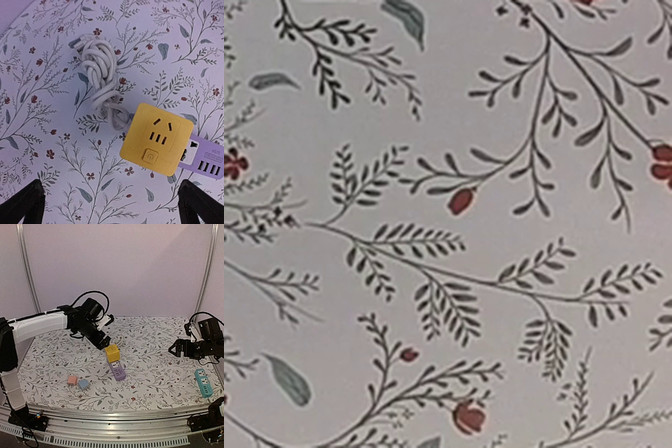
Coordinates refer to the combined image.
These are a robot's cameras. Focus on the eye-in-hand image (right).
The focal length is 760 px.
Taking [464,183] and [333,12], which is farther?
[333,12]

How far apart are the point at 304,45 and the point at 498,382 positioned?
0.519ft

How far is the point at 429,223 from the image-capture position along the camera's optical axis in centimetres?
28.5

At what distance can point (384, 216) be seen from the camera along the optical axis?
291mm

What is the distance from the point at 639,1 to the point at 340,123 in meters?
0.13

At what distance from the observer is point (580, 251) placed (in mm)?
268

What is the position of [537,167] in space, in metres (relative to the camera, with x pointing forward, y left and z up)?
(0.275, -0.033, 0.020)

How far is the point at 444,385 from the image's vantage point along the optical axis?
0.911 feet

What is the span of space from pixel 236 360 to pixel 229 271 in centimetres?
3.8

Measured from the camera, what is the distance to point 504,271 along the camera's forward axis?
0.902 feet

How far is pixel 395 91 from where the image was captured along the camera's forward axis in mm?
294

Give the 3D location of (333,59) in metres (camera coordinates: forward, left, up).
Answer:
(0.304, 0.047, 0.068)

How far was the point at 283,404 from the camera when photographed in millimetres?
296

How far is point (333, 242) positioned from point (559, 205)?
8.9 centimetres

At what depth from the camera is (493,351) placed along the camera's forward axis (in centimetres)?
27.3

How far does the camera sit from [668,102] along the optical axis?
0.26m

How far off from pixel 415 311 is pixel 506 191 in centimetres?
5.6

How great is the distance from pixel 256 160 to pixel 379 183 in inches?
2.28

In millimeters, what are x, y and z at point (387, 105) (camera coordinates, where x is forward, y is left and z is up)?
(295, 24, 47)
